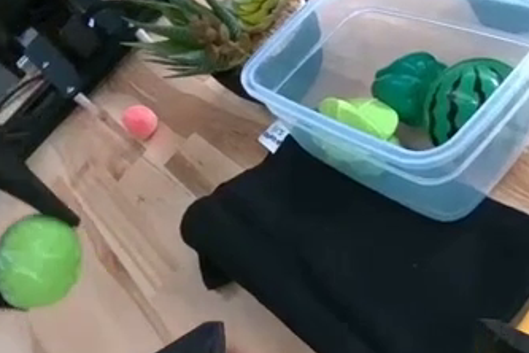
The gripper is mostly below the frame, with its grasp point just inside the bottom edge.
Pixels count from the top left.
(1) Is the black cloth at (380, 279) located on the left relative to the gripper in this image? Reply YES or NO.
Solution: NO
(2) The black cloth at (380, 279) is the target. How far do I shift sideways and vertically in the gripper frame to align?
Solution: 3.4 cm right, 7.1 cm down
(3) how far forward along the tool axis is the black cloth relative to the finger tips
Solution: 19.7 cm
